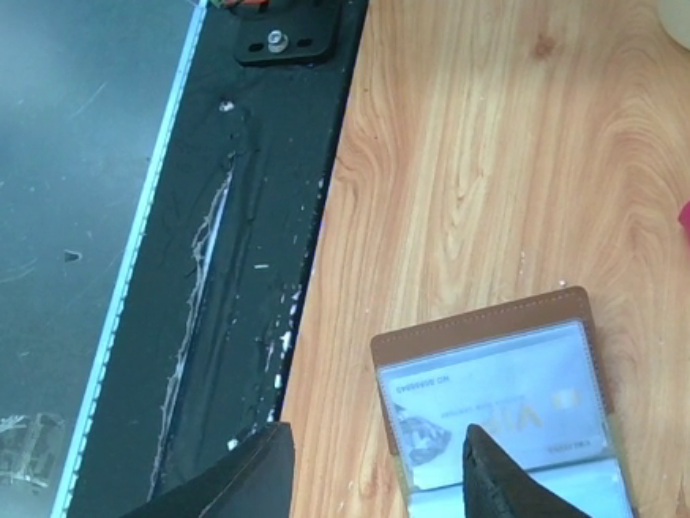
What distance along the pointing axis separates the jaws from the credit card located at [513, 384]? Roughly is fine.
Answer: approx. 4 inches
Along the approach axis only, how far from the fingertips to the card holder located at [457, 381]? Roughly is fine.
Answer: approx. 4 inches
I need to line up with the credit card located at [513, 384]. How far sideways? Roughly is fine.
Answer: right: 2 inches
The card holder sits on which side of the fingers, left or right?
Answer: right
